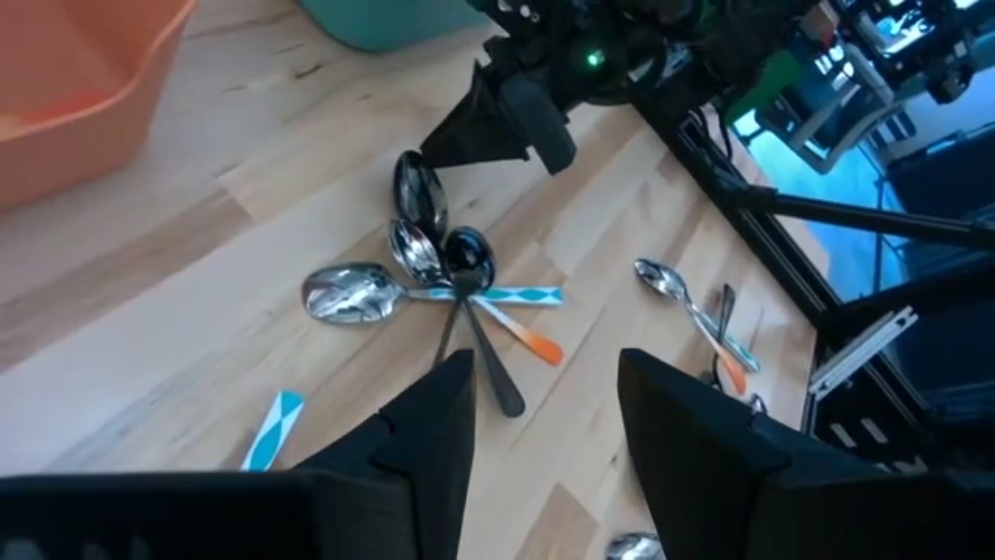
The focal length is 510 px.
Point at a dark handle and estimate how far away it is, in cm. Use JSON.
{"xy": [506, 389], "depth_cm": 35.5}
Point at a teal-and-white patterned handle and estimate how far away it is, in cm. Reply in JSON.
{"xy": [544, 296], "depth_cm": 40.7}
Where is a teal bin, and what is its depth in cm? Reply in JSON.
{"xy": [378, 25], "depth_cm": 37.7}
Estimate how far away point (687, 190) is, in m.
0.62
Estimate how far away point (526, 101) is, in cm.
27.1
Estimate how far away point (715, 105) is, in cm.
70.3
